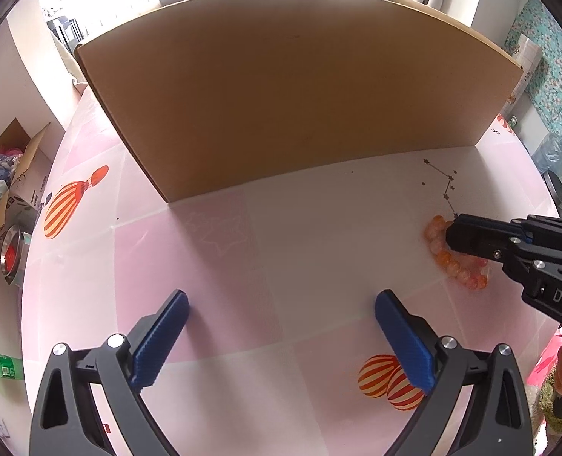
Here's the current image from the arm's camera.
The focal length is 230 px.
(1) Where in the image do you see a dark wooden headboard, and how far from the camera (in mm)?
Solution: Not in frame.
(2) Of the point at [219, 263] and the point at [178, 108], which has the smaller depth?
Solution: point at [178, 108]
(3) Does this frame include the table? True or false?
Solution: True.
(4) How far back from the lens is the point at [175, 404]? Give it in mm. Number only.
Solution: 85
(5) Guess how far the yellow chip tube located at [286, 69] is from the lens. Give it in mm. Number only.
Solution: Not in the image.
